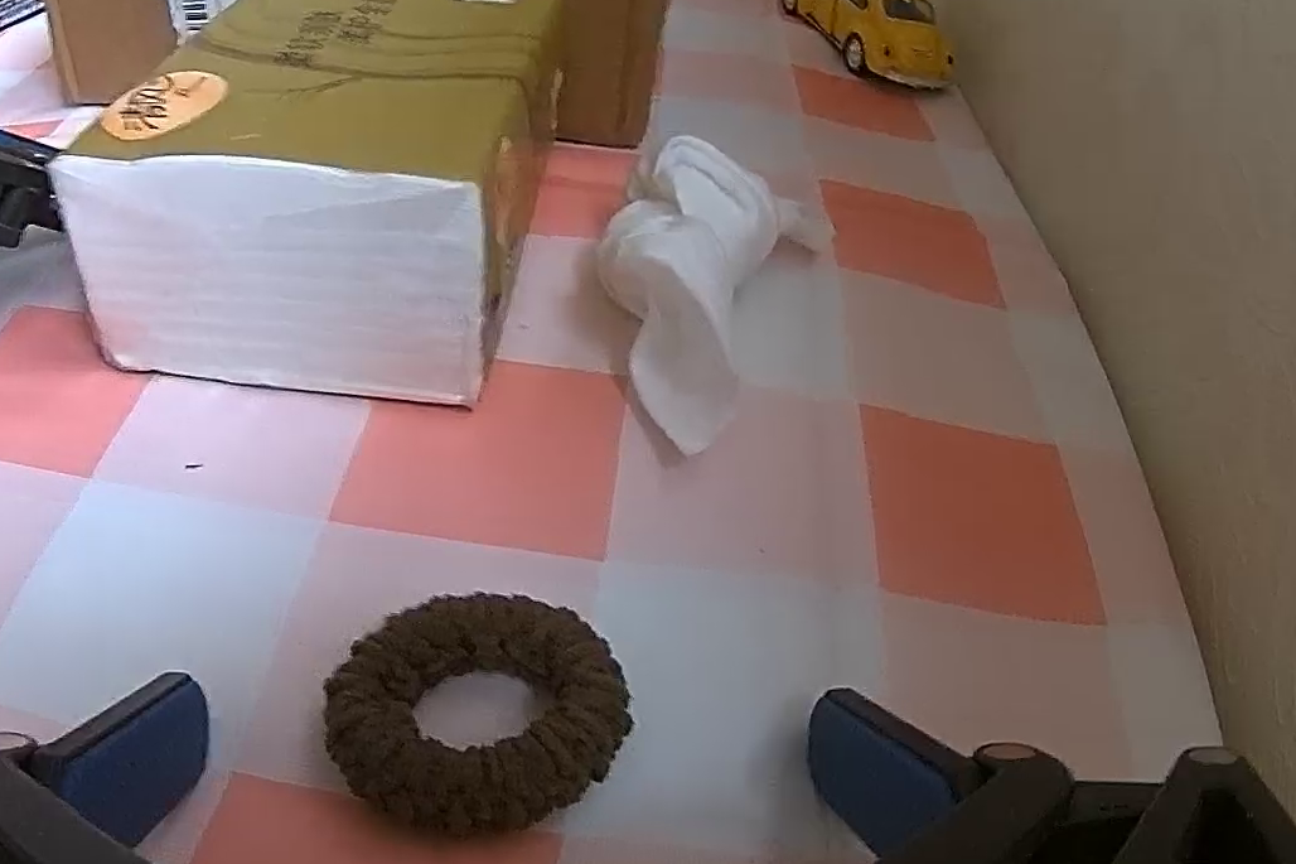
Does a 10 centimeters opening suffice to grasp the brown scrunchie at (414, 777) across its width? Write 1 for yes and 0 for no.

1

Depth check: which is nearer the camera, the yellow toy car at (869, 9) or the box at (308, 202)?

The box is nearer the lens.

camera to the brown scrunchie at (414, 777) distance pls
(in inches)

Roughly 5 inches.

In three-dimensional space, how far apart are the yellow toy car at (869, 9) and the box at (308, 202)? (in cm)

About 31 centimeters, straight-line.

